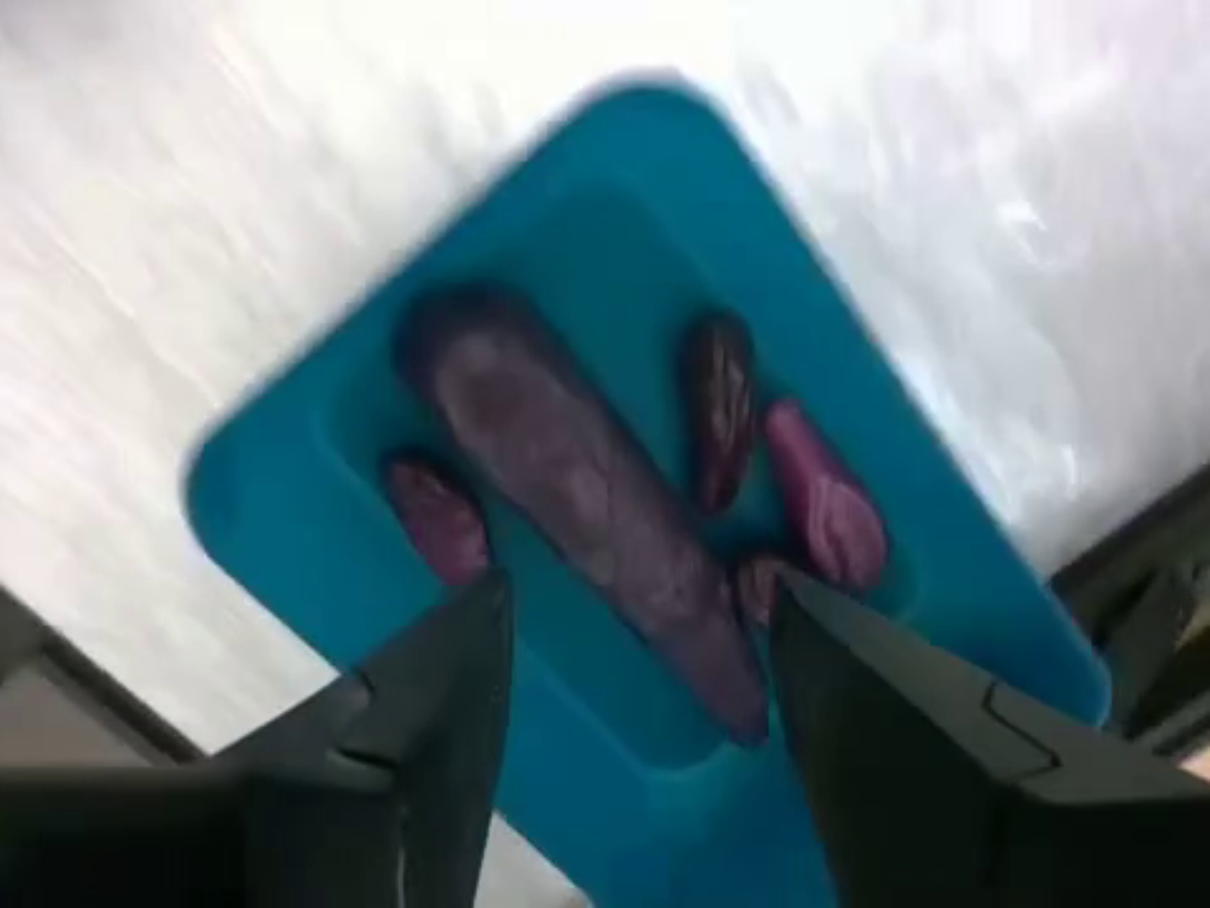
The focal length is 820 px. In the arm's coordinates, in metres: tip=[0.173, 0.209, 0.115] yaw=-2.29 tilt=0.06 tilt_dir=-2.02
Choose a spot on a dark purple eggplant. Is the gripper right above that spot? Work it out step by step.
Dark purple eggplant: pixel (485, 364)
Going straight down, the gripper lands at: (596, 423)
Offset right in the image ≈ -0.024 m
Offset up in the image ≈ 0.016 m
Image right, in the arm's axes = (cos(yaw), sin(yaw)) = (cos(-2.29), sin(-2.29)) = (-0.659, -0.752)
Image up, in the arm's axes = (-sin(yaw), cos(yaw)) = (0.752, -0.659)
Move = offset right × image right + offset up × image up = -0.024 × (-0.659, -0.752) + 0.016 × (0.752, -0.659) = (0.028, 0.008) m
Goal = tip + move = (0.173, 0.209) + (0.028, 0.008) = (0.201, 0.217) m
Length of the move = √(0.028² + 0.008²) = 0.029 m
Lined up (within 0.02 m)? 0.029 ≥ 0.02, so no
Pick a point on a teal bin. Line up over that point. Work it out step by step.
Teal bin: pixel (681, 818)
Going straight down, the gripper lands at: (596, 423)
Offset right in the image ≈ 0.027 m
Offset up in the image ≈ -0.122 m
Image right, in the arm's axes = (cos(yaw), sin(yaw)) = (cos(-2.29), sin(-2.29)) = (-0.659, -0.752)
Image up, in the arm's axes = (-sin(yaw), cos(yaw)) = (0.752, -0.659)
Move = offset right × image right + offset up × image up = 0.027 × (-0.659, -0.752) + (-0.122) × (0.752, -0.659) = (-0.110, 0.060) m
Goal = tip + move = (0.173, 0.209) + (-0.110, 0.060) = (0.063, 0.269) m
Length of the move = √((-0.110)² + 0.060²) = 0.125 m
Lined up to begin with (within 0.02 m)? 0.125 ≥ 0.02, so no
